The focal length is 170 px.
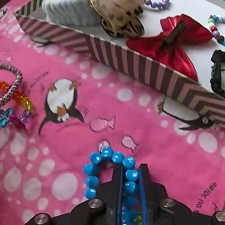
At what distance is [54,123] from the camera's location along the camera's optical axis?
15.2 centimetres

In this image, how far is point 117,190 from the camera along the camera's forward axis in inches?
3.22

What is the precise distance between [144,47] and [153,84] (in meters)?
0.04

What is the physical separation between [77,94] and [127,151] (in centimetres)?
7.1

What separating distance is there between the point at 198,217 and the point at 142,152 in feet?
0.25

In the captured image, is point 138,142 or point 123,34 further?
point 123,34

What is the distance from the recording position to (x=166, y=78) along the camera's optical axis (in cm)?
12.8

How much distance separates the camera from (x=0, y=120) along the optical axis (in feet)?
0.49

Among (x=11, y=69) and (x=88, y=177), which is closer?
(x=88, y=177)

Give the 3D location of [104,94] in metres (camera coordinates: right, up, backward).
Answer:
(-0.007, 0.016, -0.159)

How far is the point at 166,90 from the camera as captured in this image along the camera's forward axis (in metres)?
0.14

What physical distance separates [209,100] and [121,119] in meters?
0.07

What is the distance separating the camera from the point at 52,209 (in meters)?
0.12

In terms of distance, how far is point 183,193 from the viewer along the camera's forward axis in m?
0.12

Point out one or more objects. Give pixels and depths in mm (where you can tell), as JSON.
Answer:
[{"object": "grey scrunchie", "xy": [68, 9], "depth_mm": 171}, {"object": "pink penguin blanket", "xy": [181, 150], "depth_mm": 130}, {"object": "blue bead bracelet", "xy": [93, 173]}, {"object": "striped open box", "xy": [139, 65], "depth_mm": 137}, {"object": "red bow", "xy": [170, 43], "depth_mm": 156}]

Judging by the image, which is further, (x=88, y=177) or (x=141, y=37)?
(x=141, y=37)

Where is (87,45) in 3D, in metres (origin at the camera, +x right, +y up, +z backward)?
(-0.025, 0.065, -0.158)

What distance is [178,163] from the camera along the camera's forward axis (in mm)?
126
